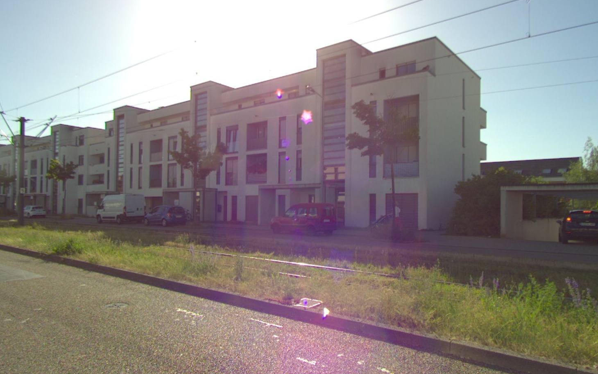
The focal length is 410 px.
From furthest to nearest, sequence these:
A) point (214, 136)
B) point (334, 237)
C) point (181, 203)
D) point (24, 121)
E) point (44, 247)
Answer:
point (181, 203), point (214, 136), point (24, 121), point (334, 237), point (44, 247)

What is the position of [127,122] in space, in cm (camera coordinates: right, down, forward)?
(-2069, -751, 4887)

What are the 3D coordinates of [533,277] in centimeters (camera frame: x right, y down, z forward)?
(502, 189, 885)

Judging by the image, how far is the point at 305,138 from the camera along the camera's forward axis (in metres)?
31.8

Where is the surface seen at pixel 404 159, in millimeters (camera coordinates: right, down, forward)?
(7249, -1837, 28225)

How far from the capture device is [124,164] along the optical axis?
48488 mm

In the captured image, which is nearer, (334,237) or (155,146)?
(334,237)

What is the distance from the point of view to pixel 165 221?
2972cm

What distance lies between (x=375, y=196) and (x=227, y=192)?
49.1 feet

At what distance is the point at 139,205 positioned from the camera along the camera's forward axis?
113 ft

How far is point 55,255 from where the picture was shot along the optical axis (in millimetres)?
10458

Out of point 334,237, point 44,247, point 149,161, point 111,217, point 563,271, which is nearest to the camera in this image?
point 563,271

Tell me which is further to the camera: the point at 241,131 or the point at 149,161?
the point at 149,161

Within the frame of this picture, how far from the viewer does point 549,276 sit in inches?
361

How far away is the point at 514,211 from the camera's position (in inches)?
836

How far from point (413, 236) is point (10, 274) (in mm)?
15331

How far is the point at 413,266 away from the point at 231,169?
28.5 m

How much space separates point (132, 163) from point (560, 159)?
210ft

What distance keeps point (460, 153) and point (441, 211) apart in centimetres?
578

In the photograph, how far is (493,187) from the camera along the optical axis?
24.1m

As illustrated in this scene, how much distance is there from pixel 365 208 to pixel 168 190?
23.6m

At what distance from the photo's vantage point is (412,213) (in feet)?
86.1

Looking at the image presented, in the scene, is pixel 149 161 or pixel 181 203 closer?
pixel 181 203
